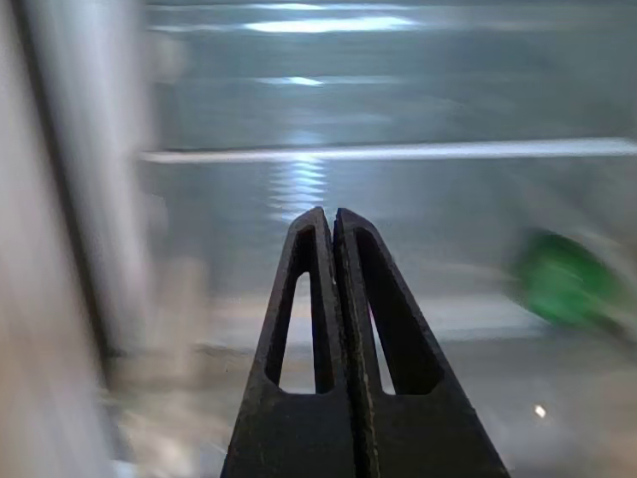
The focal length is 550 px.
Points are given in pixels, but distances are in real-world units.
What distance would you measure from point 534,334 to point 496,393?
0.279 ft

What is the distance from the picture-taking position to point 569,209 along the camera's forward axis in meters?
0.616

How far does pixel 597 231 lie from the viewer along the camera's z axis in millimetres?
589

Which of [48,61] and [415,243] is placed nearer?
[48,61]

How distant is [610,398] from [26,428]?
24.35 inches

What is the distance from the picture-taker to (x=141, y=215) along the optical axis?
19.34 inches

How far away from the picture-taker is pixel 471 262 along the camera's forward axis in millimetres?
609

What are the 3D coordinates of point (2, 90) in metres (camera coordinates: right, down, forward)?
(-0.243, -0.115, 0.413)

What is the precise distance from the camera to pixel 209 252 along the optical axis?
1.840 ft

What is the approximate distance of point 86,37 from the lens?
1.270ft

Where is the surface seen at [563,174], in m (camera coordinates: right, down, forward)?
(0.262, -0.068, 0.608)

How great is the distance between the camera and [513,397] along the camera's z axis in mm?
519

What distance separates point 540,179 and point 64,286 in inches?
19.78

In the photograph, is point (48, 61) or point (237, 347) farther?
point (237, 347)

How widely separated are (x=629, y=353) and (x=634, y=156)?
19.0 cm

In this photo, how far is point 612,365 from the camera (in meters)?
0.542

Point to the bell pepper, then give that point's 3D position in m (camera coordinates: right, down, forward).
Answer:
(563,284), at (0.226, 0.042, 0.522)

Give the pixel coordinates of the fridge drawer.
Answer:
[402,151]
